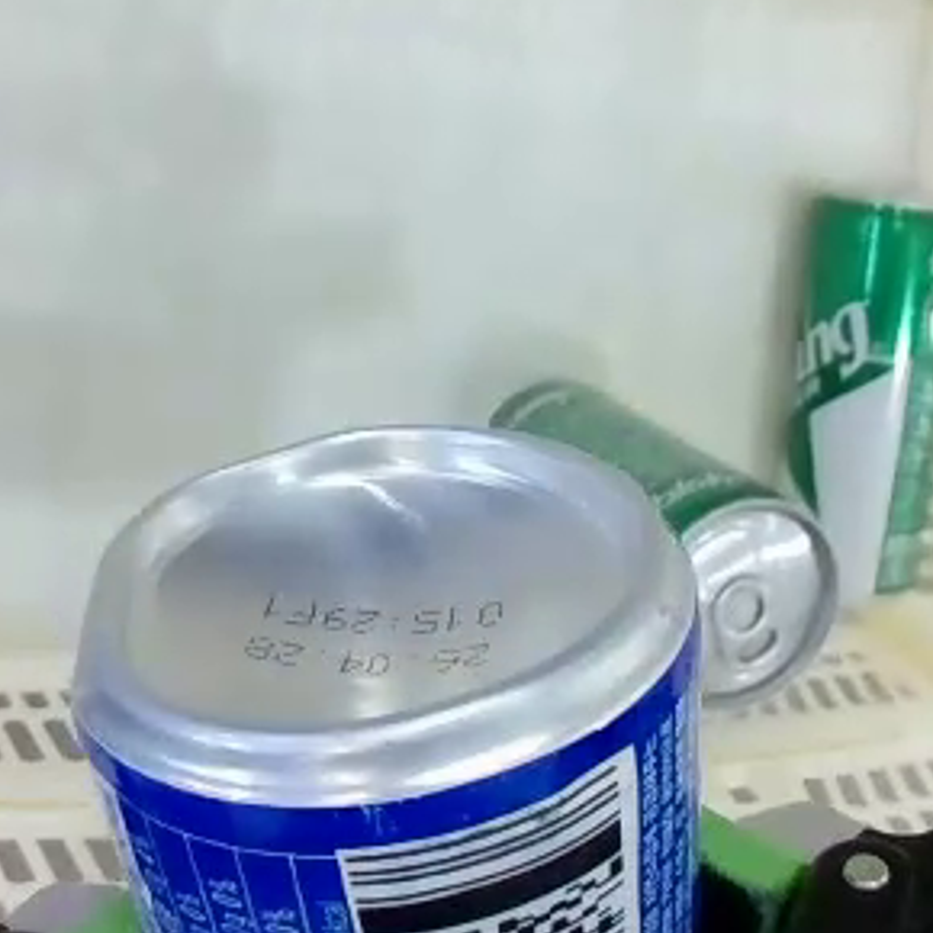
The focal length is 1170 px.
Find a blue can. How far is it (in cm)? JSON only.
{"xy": [390, 661], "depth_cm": 9.0}
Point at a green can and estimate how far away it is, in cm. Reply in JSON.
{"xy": [754, 545], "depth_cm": 25.2}
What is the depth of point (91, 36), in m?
0.317
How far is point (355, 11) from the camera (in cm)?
32.9
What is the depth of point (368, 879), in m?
0.083
